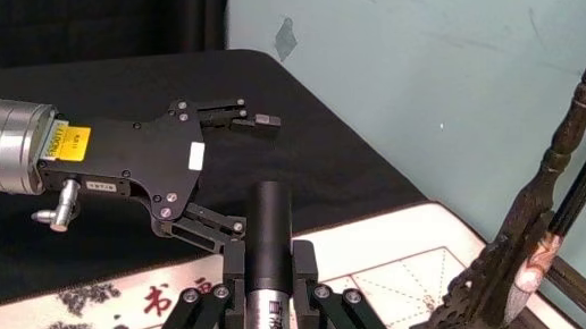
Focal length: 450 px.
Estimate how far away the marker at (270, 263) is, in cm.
16.3
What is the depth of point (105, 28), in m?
0.97
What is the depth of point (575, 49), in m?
0.32
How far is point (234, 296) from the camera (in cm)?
14.6
